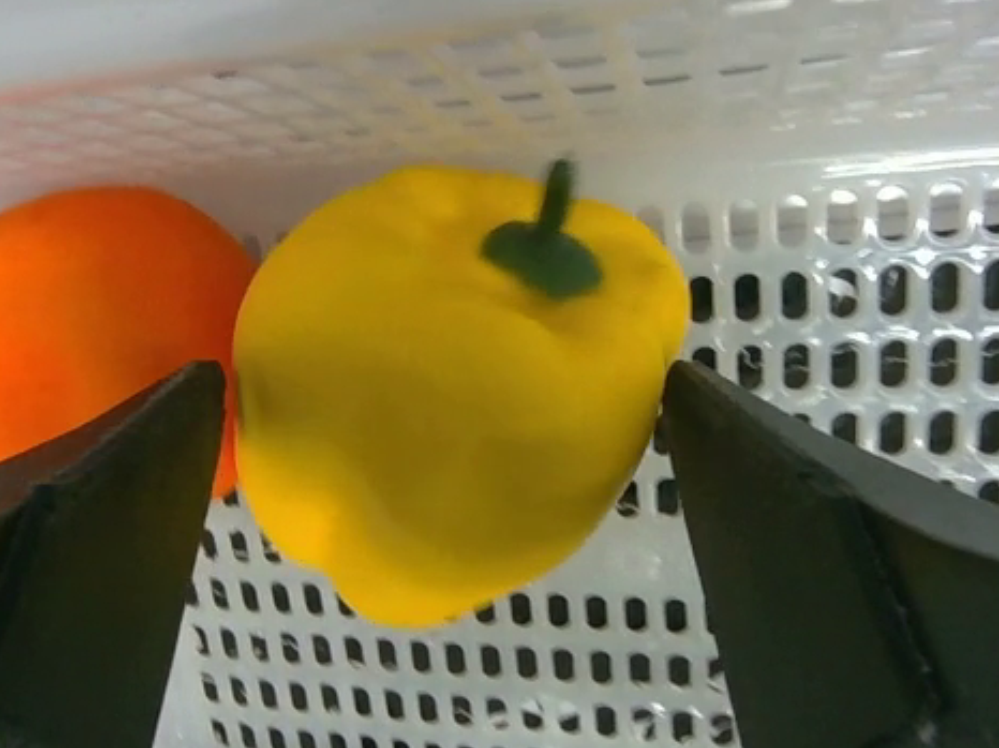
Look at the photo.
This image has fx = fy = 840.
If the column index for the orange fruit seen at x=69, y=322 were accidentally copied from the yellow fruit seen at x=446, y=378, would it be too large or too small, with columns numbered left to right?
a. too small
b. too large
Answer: b.
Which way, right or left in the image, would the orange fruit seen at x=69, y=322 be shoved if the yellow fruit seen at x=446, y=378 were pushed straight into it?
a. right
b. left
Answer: b.
